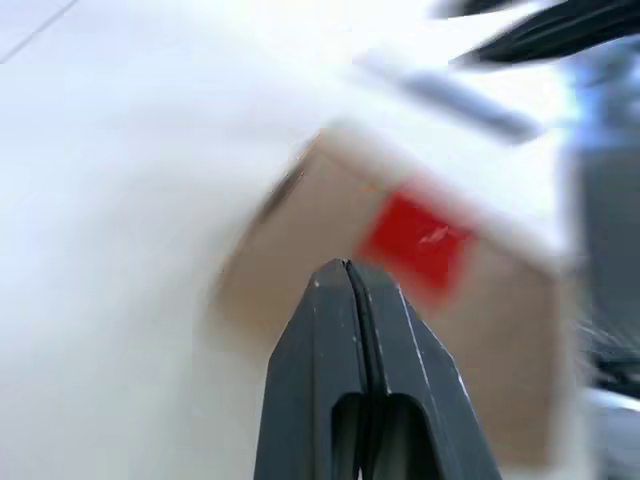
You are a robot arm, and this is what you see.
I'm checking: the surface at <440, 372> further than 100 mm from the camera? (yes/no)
no

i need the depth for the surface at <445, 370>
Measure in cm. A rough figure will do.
about 6 cm

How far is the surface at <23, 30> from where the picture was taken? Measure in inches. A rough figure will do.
about 8 in

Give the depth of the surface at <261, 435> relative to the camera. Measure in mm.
about 56 mm

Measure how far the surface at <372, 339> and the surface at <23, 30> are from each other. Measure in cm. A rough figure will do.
about 25 cm

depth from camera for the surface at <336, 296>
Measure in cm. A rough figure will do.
about 7 cm

